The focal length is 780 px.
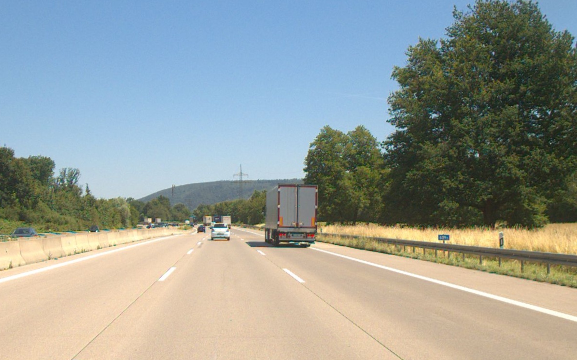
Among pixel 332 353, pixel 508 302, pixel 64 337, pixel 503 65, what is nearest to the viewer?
pixel 332 353

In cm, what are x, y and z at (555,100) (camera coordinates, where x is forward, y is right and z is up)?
(6165, 2050, 578)

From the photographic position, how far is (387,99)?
69.3 metres

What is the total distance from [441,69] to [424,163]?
13.6 m

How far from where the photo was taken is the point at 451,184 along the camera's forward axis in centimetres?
6053

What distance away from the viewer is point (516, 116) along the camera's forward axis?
62527 millimetres

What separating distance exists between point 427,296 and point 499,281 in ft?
18.4

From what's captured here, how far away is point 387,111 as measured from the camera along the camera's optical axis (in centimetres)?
6876

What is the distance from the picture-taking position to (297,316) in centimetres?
1267

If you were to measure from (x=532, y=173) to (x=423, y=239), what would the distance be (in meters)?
21.4

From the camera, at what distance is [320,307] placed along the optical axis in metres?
14.2

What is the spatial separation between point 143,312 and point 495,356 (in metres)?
6.22

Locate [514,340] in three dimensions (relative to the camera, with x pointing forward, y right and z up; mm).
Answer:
(10487, 3004, -2032)

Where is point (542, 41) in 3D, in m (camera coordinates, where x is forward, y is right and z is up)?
(65.48, 20.70, 10.74)

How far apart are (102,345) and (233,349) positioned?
1648 mm

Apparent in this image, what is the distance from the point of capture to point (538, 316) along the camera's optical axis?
1343 cm

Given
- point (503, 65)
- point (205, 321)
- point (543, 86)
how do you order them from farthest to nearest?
point (503, 65), point (543, 86), point (205, 321)

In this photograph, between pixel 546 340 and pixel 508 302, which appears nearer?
pixel 546 340

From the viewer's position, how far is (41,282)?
1886 cm

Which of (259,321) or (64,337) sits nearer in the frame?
(64,337)

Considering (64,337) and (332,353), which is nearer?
(332,353)

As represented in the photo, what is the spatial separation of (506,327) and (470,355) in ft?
9.37

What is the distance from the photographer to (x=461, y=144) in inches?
2420
